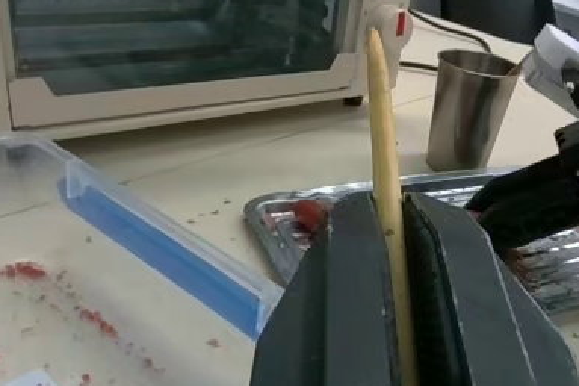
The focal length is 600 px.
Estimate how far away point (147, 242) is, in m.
0.28
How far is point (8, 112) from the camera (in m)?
0.34
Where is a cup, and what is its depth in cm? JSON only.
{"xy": [476, 80], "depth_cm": 43.0}
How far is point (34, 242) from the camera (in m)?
0.30
